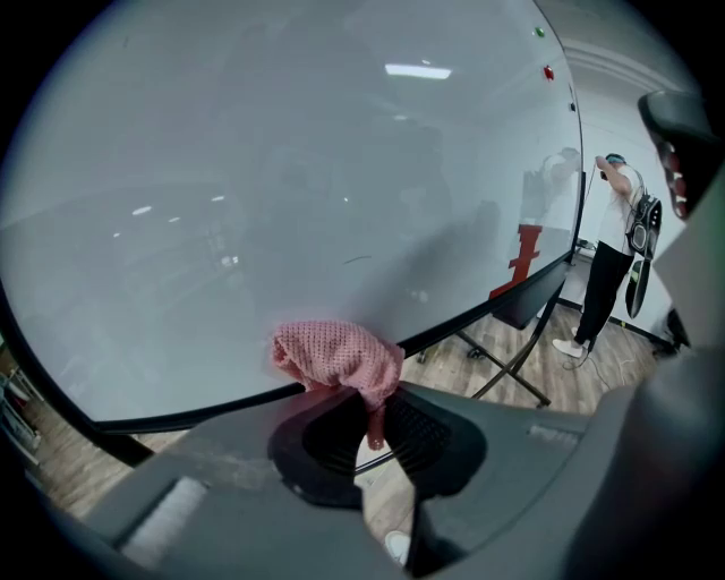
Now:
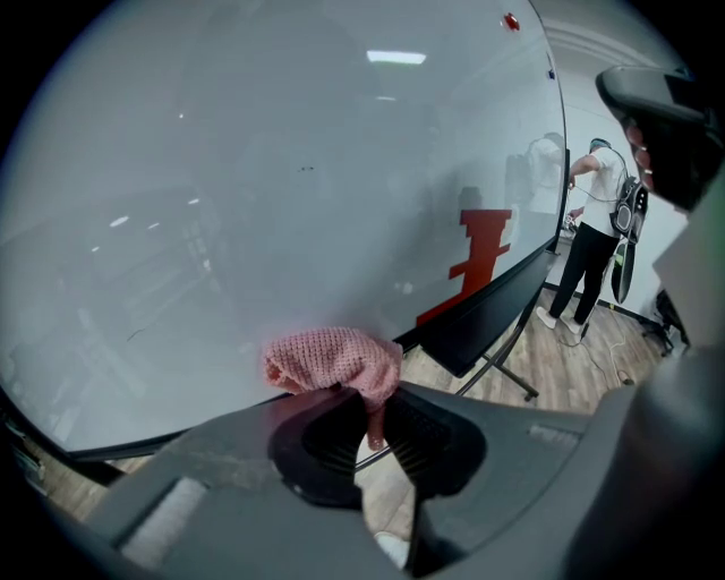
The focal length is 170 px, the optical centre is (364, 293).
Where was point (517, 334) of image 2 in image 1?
[533, 342]
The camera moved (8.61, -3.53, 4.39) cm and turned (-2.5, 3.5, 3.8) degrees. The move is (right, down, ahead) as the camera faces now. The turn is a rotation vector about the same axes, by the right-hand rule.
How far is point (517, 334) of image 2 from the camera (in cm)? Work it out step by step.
In image 1: (533, 342)
Lens distortion: too large to triangulate
Depth by eye ≈ 64.9 cm
